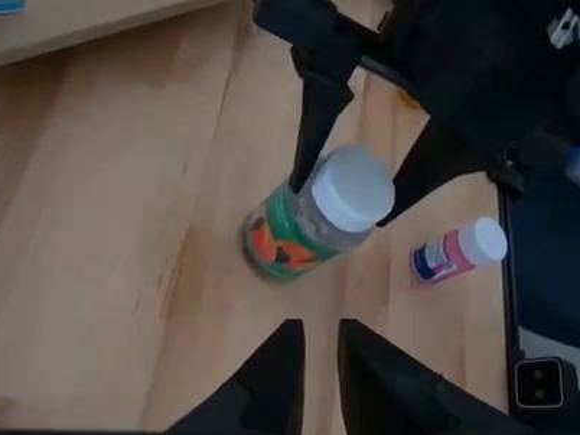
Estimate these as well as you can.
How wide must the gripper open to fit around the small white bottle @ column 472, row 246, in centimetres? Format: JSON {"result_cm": 3.6}
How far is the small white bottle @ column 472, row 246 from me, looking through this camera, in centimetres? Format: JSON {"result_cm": 37.6}
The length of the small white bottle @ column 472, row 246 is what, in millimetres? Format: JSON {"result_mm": 85}
